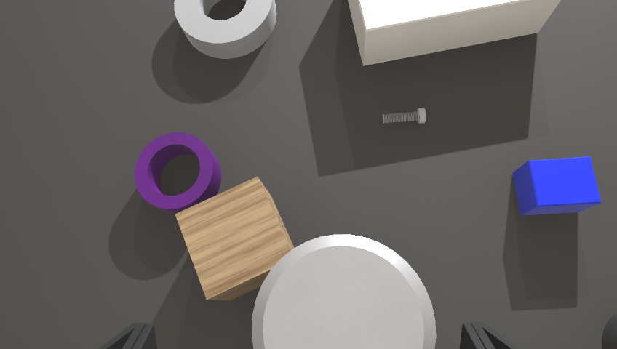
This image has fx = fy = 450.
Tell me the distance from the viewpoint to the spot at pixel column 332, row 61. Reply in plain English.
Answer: The distance from the camera to the spot at pixel column 332, row 61 comes out to 29.9 cm.
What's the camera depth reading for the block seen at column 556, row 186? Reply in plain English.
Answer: In this image, the depth of the block seen at column 556, row 186 is roughly 23.9 cm.
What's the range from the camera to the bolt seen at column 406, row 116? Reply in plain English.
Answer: As far as I can tell, the bolt seen at column 406, row 116 is 27.6 cm from the camera.
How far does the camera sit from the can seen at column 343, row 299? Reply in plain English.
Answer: The range from the camera to the can seen at column 343, row 299 is 12.7 cm.
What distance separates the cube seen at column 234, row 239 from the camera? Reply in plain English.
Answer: As far as I can tell, the cube seen at column 234, row 239 is 22.4 cm from the camera.
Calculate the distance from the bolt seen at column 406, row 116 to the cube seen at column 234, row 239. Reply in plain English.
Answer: Measured in 3D, the distance from the bolt seen at column 406, row 116 to the cube seen at column 234, row 239 is 13.0 cm.
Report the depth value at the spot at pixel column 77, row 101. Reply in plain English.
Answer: From the lens, the spot at pixel column 77, row 101 is about 30.6 cm away.
